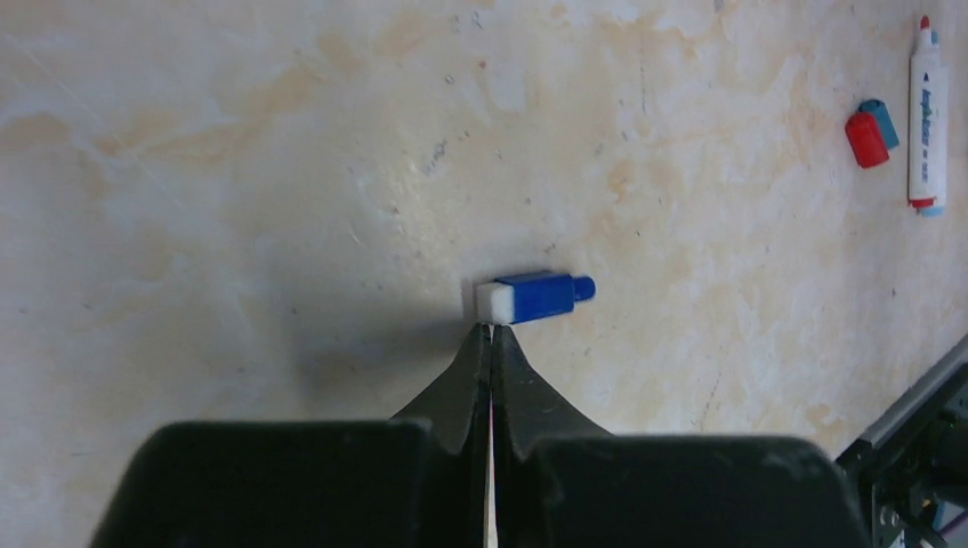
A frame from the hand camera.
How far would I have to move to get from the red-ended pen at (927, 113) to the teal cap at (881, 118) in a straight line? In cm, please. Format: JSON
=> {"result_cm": 6.4}
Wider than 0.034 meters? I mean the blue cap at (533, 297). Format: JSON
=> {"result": false}
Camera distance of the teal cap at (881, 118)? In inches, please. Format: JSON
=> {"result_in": 10.1}
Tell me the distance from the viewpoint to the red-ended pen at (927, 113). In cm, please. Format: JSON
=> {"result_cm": 29.0}
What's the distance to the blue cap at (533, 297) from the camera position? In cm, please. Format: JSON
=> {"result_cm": 15.1}
